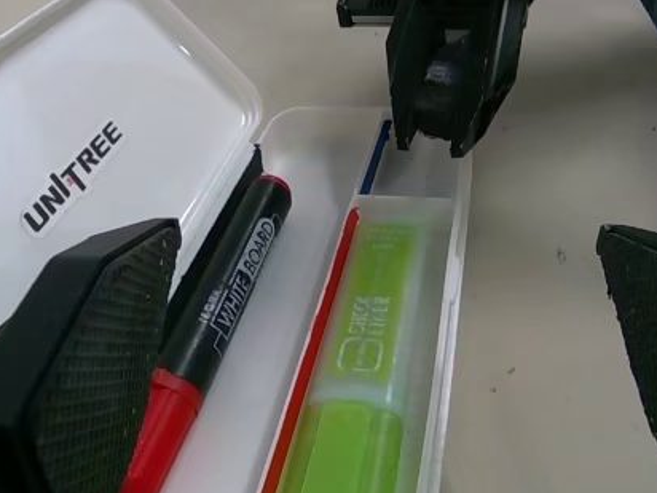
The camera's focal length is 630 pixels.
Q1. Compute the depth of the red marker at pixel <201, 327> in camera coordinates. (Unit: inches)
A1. 7.9 in

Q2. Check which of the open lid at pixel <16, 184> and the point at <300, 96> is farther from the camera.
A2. The point at <300, 96>

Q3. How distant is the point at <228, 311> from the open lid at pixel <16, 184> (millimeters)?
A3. 77 mm

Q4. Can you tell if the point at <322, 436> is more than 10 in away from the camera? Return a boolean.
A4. False

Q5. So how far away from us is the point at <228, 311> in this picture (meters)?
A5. 0.210 m

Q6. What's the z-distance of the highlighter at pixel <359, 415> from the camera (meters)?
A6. 0.173 m

